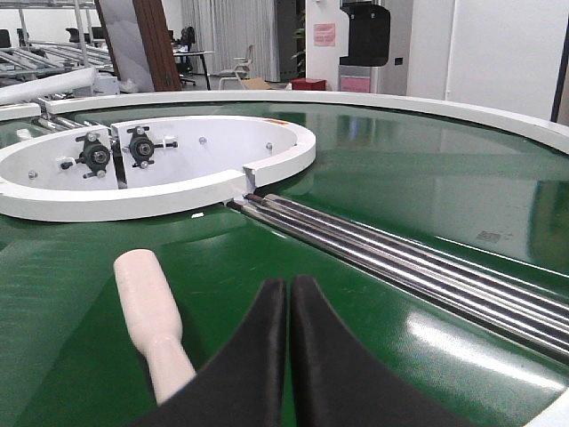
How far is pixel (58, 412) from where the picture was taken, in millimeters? Pixel (58, 412) is at a depth of 313 mm.
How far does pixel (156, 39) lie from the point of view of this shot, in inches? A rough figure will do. Seen from the camera, pixel (156, 39) lies at a depth of 75 in.
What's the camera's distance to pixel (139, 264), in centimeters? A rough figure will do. In this image, the depth of pixel (139, 264) is roughly 39 cm.
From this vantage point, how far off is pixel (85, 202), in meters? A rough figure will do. In this image, the depth of pixel (85, 202) is roughly 0.60 m.
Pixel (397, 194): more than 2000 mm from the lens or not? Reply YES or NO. NO
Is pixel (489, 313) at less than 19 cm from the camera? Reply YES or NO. NO
